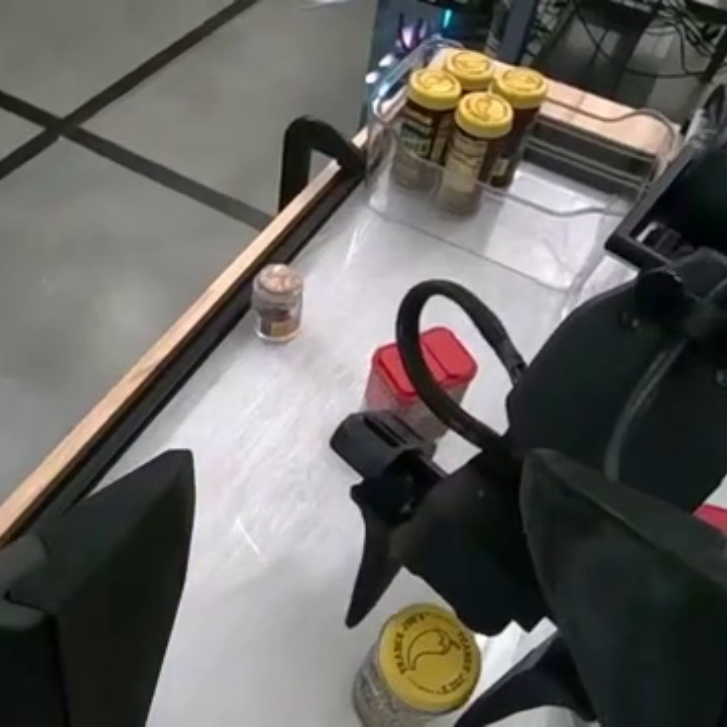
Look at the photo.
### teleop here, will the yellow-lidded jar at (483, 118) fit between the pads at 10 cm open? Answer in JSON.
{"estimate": true}

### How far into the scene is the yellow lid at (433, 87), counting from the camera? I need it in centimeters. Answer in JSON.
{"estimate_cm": 59.6}

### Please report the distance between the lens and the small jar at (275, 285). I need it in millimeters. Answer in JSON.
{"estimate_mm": 515}

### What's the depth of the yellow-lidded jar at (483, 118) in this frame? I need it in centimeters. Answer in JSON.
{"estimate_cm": 57.6}

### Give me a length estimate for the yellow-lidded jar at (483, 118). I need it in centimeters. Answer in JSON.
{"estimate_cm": 11.5}

